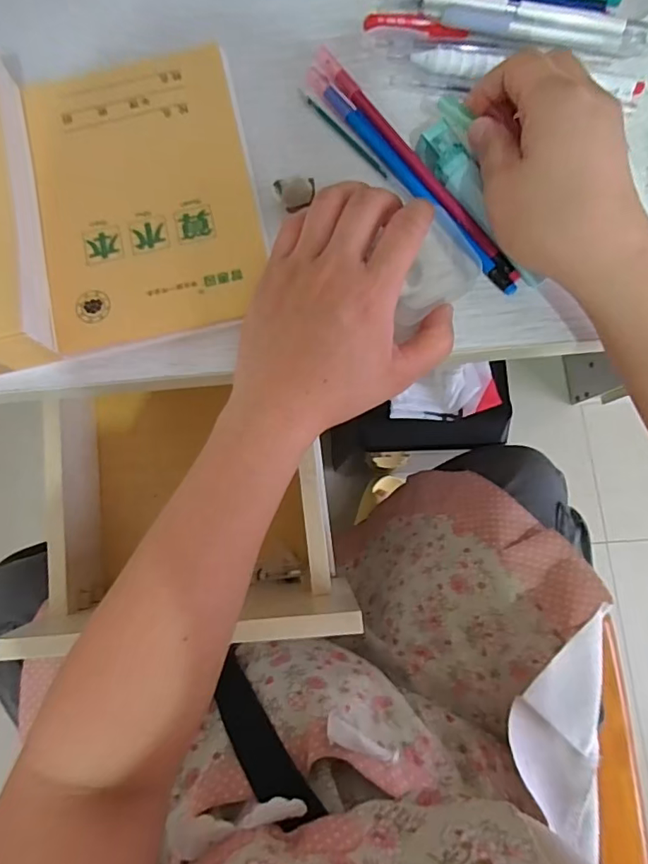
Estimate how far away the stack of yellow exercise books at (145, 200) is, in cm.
29.8
